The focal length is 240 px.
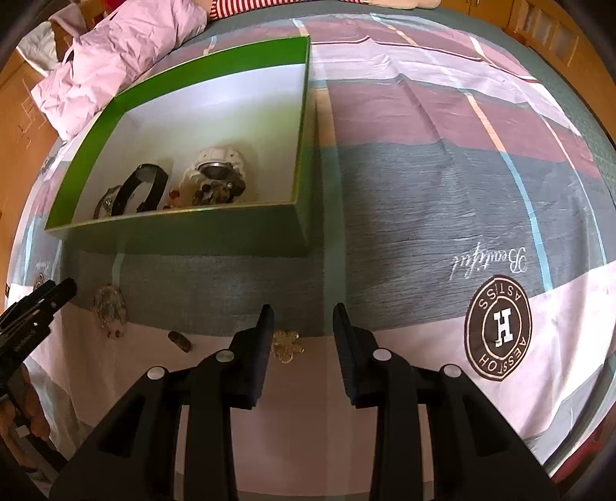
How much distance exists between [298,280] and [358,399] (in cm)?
10.2

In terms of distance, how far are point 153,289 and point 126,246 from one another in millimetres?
45

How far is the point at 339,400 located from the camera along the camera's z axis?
0.13 metres

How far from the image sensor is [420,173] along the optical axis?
17.6cm

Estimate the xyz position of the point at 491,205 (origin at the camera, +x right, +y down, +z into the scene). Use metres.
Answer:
(0.165, -0.040, 0.158)

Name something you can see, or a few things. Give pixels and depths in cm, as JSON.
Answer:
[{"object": "green box", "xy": [297, 216], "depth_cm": 10.7}]

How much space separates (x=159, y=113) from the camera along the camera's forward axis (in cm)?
23.8

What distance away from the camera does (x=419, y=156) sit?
182 mm

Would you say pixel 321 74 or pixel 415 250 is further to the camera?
pixel 321 74

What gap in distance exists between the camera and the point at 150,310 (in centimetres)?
16.5

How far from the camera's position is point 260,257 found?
0.17 metres

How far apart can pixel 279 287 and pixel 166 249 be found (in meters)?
0.10

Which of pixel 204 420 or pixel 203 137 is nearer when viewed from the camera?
pixel 204 420

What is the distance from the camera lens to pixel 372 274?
155 mm

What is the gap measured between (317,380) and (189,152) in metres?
0.24

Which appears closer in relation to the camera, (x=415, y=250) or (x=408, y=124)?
(x=415, y=250)

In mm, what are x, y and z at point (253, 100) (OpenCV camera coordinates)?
(-59, -175, 232)

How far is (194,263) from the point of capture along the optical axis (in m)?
0.17
